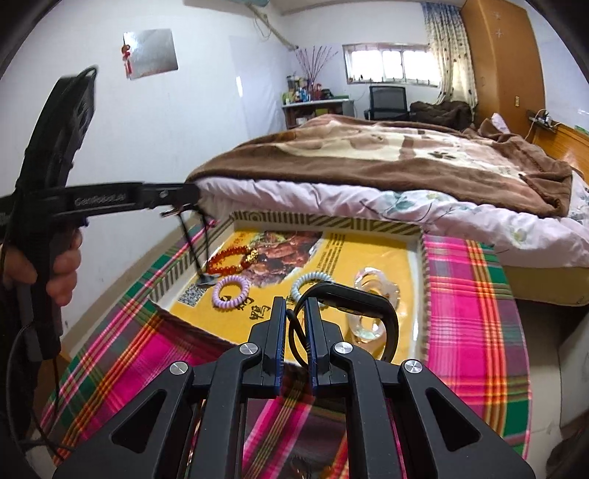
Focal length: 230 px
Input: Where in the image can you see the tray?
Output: (420,258)
